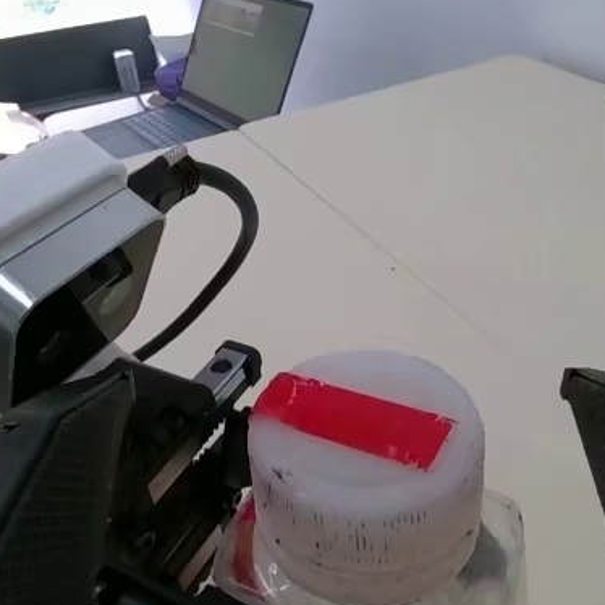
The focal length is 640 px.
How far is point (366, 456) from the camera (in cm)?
9.9
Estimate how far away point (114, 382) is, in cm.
9.5
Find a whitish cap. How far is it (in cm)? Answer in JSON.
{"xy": [363, 444], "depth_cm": 10.0}
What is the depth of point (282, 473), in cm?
10.0
